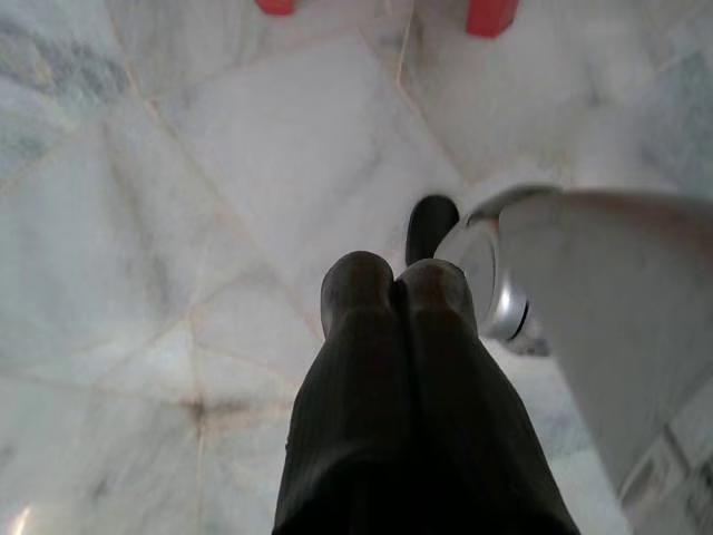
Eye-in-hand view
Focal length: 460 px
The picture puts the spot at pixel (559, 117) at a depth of 23.9 inches.
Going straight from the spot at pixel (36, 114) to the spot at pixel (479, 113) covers 24.6 inches.
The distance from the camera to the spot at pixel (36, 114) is 25.2 inches.
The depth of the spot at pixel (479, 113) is 24.0 inches.
